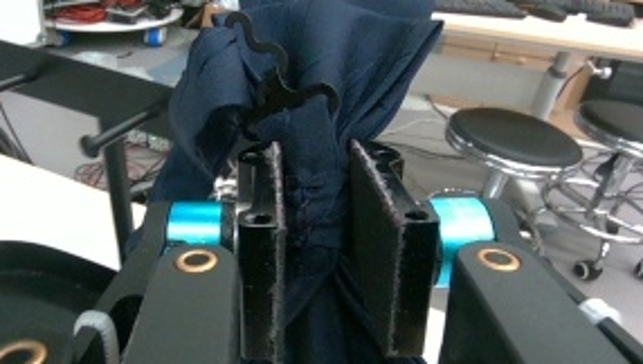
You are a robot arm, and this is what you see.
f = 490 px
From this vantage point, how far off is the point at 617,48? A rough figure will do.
It's roughly 125 centimetres from the lens.
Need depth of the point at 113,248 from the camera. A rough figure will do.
Close to 39 centimetres.
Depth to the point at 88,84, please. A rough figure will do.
Approximately 20 centimetres.
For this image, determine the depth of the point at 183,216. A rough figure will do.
The depth is 8 centimetres.
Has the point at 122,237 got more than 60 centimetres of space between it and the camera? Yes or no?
No
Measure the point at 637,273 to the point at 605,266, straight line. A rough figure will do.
Best guess: 9 centimetres.
